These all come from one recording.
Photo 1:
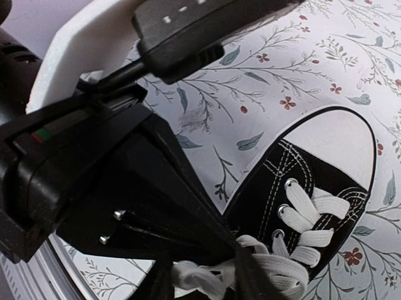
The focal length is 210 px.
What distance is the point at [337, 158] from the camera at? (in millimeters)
115
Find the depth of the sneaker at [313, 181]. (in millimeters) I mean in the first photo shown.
117
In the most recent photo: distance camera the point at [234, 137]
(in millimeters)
187
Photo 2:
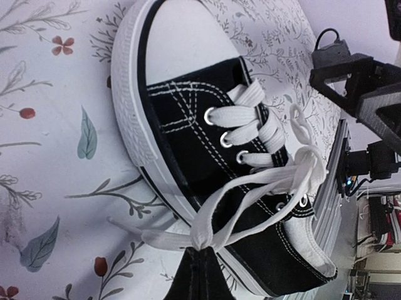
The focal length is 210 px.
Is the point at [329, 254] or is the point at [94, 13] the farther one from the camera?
point at [329, 254]
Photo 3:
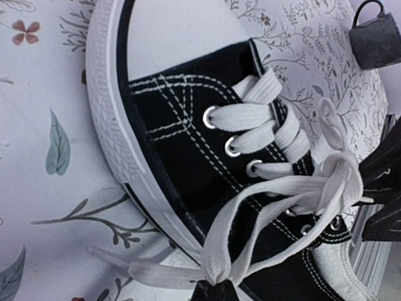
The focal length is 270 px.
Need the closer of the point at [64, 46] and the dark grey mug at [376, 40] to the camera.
point at [64, 46]
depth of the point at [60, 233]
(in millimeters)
96
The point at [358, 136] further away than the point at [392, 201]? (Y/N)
Y.
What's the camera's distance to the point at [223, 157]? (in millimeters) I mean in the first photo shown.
183
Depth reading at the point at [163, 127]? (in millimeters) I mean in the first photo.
95
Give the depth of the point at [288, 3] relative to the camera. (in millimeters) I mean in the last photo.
259
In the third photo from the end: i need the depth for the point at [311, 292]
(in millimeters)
123
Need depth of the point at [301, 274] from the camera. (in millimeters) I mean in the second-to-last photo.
140
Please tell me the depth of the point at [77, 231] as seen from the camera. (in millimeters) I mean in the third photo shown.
100
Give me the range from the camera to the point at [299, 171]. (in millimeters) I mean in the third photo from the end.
125
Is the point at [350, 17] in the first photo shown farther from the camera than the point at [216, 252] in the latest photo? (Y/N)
Y.
